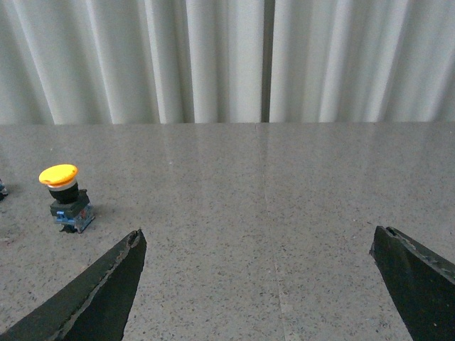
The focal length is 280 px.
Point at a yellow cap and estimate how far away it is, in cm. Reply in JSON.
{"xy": [59, 175], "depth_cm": 30.8}
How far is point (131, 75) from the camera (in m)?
0.650
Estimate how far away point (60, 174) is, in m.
0.311
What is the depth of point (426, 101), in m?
0.649
